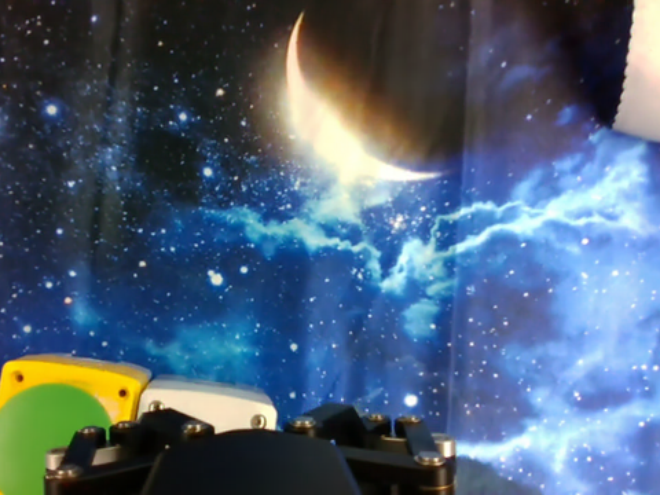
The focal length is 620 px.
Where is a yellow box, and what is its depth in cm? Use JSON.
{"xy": [62, 411], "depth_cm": 29.9}
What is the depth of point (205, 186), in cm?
39.8
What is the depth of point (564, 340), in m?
0.41
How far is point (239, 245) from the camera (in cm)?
39.7
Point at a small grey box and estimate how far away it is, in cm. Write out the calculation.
Position in the image: (213, 403)
Edges: (142, 396), (276, 415)
Size in pixels = √((276 − 142)² + (415 − 396)²) = 135 px
Real size ≈ 7.0 cm
Depth = focal length × real size / size in pixels = 620 × 7.0 / 135 = 32.1 cm
